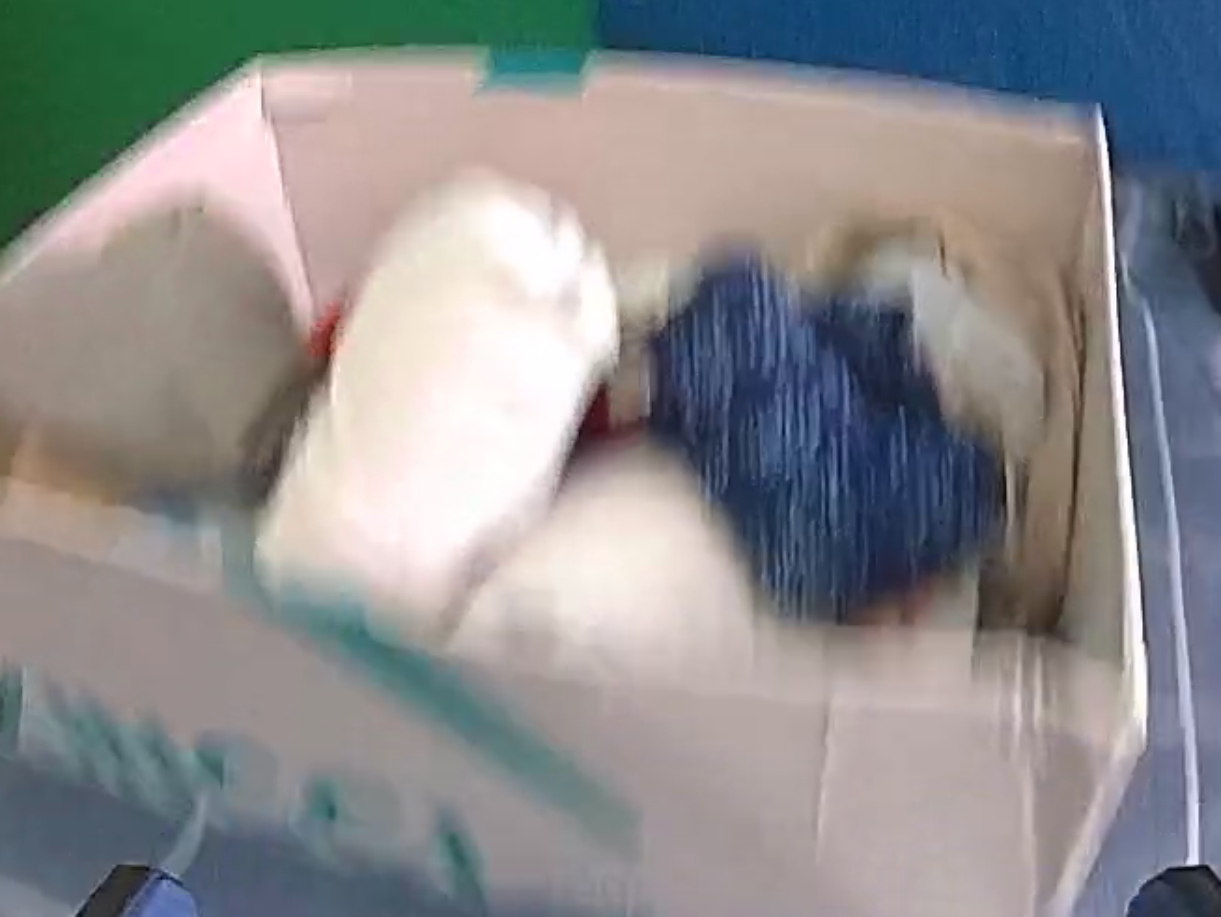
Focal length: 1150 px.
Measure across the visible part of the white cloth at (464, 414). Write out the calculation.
Physical span ≈ 5.2 cm
Opposite edges: (333, 355), (567, 460)
Span in pixels = √((567 − 333)² + (460 − 355)²) = 256 px
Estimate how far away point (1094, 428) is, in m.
0.238
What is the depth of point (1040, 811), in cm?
18.3
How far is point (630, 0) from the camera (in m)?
0.496
